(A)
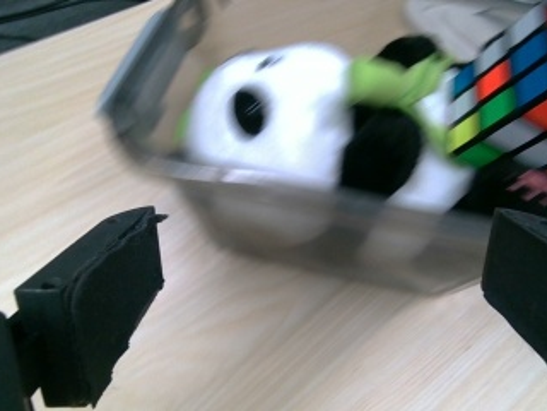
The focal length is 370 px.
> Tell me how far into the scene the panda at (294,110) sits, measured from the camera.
18.7 centimetres.
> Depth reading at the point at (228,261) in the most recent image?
27.1 centimetres.
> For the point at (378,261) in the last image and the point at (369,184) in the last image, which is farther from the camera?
The point at (378,261) in the last image.
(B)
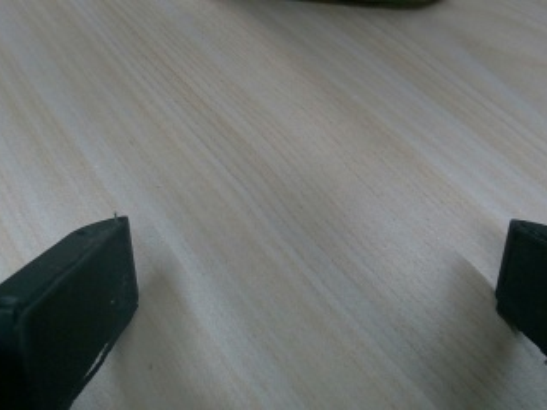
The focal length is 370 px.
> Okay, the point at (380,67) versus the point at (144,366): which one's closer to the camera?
The point at (144,366).
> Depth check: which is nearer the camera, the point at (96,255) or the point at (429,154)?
The point at (96,255).
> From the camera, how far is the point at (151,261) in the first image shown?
8.9 centimetres.
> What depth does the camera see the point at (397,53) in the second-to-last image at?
22.4 centimetres.
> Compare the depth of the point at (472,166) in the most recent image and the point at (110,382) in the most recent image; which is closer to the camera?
The point at (110,382) in the most recent image.
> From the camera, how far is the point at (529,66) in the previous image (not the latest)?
15.1 centimetres.
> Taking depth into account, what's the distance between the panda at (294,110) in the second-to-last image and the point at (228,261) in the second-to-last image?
12.9 centimetres.
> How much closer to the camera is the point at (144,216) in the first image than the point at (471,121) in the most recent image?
3.3 centimetres.
